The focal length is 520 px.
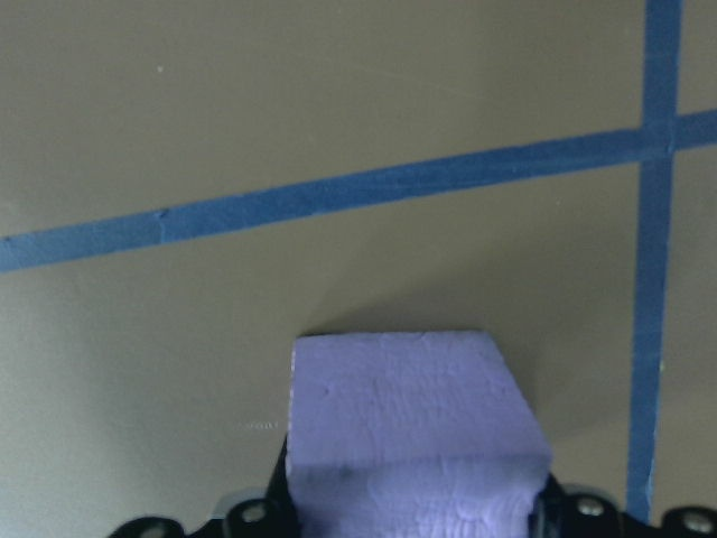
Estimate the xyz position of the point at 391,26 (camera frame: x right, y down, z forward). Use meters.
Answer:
(0.007, -0.061, 0.131)

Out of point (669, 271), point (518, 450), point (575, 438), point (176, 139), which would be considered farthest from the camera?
point (575, 438)

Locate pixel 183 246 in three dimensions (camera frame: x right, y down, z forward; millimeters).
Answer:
(-52, -6, 150)

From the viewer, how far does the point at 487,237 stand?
0.503ft

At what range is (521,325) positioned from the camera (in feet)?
0.540

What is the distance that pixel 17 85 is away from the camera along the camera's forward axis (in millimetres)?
132

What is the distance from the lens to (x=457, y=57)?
135mm

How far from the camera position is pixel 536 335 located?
0.545 feet

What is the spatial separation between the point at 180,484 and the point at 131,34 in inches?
5.67

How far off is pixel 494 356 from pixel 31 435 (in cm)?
15.2

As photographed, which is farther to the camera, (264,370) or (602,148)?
(264,370)

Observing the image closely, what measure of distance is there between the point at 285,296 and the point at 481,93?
0.263 ft

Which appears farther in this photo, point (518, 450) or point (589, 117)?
point (589, 117)

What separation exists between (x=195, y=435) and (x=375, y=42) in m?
0.135

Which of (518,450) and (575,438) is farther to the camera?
(575,438)

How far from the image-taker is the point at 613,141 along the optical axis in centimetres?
14.5

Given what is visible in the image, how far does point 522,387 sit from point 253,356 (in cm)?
8.9

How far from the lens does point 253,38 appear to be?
131 mm

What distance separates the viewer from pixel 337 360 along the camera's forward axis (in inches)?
5.72

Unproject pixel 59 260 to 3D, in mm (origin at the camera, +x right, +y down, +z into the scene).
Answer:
(-88, -2, 149)

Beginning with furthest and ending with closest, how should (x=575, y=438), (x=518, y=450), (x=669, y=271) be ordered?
(x=575, y=438), (x=669, y=271), (x=518, y=450)

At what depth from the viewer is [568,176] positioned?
0.485ft

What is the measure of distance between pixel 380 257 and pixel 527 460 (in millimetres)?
68
